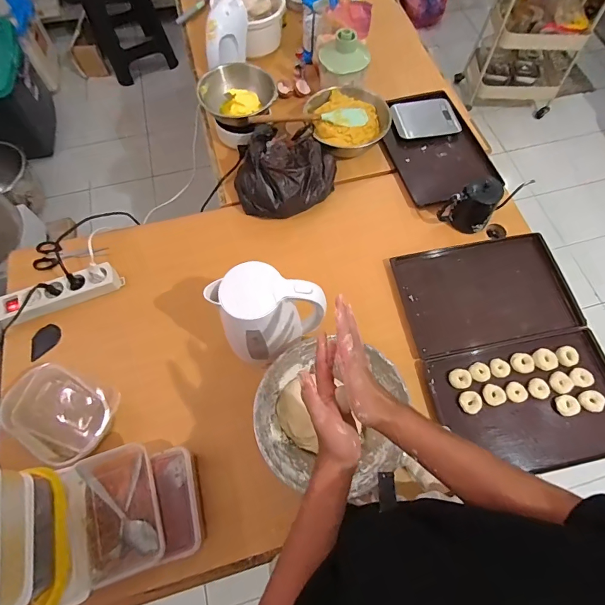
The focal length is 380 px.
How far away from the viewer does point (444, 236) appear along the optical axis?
0.89 meters

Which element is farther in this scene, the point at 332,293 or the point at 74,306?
the point at 332,293

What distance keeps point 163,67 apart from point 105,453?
2.15 m

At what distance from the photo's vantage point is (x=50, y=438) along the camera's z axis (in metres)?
0.71

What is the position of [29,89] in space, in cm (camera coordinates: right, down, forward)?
(-119.4, -93.9, 172.8)

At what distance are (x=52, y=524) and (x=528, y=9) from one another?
7.136 feet

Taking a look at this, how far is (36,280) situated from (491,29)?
2110mm

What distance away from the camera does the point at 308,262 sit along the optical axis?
0.94 metres

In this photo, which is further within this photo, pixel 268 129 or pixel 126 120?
pixel 126 120

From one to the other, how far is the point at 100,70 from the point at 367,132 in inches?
72.21

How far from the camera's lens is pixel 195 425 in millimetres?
744

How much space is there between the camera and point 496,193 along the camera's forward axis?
0.80 metres

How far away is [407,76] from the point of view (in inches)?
41.19

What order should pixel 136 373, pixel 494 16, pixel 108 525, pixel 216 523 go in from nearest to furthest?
pixel 108 525
pixel 216 523
pixel 136 373
pixel 494 16

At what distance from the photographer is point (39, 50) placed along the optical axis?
1.89 m

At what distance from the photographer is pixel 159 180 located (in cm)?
178.5

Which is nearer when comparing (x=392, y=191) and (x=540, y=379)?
(x=540, y=379)

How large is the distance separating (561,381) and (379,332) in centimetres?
39.1

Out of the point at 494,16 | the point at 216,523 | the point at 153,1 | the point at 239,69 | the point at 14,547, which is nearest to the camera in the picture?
the point at 14,547

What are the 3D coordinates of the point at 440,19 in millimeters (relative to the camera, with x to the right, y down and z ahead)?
(830, -1697, 2220)

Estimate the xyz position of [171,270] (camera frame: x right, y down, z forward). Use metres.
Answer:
(-0.289, -0.071, 0.870)

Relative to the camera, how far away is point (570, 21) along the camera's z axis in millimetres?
1511

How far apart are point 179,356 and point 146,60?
6.490 feet
